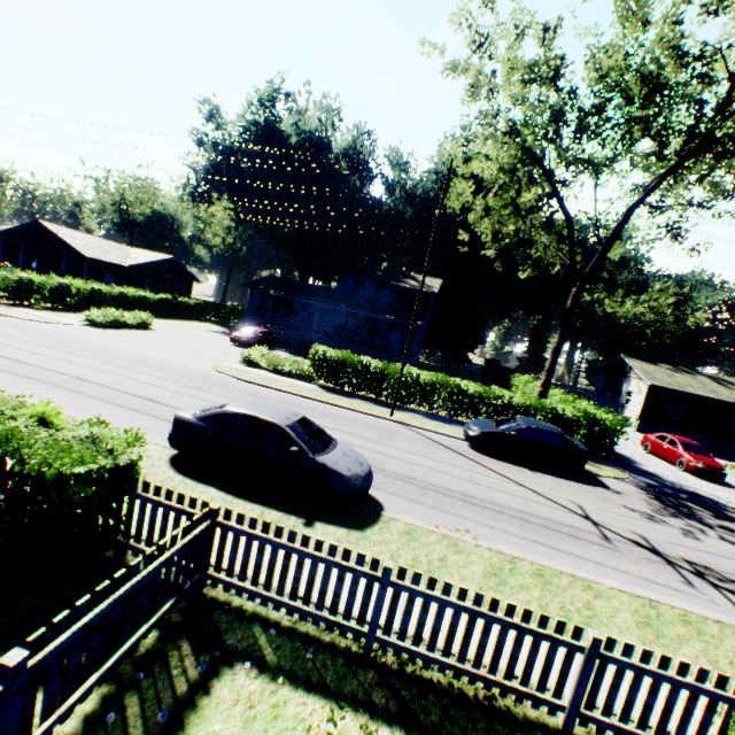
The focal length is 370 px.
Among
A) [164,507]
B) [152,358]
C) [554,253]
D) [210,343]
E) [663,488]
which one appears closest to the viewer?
[164,507]

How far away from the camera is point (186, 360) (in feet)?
66.3

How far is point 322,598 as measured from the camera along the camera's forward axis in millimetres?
4969

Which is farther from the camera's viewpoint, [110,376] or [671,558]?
[110,376]

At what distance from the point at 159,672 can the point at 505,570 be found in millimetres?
5987

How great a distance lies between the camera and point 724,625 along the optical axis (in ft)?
23.1

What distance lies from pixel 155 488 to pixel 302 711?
3.37 meters

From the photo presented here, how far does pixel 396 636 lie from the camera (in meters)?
4.81

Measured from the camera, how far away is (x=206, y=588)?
5297 mm

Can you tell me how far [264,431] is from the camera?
8.34m

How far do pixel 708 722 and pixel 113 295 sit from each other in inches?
1654

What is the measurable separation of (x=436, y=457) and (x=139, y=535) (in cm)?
997

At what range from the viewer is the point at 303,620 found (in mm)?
5047

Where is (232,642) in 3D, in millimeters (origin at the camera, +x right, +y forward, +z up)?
(-1664, 4531, -3391)

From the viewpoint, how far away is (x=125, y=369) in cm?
1577

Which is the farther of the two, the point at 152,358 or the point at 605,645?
the point at 152,358

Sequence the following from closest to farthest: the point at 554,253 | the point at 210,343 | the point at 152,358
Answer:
the point at 152,358, the point at 554,253, the point at 210,343

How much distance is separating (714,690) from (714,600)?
570 cm

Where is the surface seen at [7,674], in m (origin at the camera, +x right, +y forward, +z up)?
(-2.59, 2.64, -2.21)

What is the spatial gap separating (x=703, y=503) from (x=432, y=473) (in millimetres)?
12483

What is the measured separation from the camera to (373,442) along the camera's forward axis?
44.3ft

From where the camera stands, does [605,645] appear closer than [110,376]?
Yes

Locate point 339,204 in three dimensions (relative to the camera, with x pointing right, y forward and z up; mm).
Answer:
(-3493, 45625, 20175)
